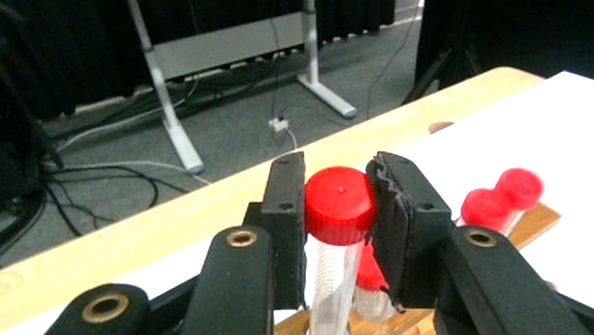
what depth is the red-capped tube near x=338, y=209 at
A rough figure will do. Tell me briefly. 3 inches.
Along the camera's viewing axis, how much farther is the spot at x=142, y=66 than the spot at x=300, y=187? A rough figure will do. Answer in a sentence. Depth difference is 73 inches.
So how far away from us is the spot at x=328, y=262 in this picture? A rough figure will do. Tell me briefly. Close to 4 inches.
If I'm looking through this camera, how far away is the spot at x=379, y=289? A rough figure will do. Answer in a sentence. It's 6 inches away.
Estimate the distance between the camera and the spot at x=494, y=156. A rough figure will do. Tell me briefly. 16 inches, roughly.
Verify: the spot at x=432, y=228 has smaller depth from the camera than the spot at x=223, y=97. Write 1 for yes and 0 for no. 1
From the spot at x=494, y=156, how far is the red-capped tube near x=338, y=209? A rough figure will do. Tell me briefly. Just about 15 inches.
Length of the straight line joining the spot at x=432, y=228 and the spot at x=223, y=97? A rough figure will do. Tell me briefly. Close to 76 inches.
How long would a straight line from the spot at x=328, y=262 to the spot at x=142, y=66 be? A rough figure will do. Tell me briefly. ~82 inches
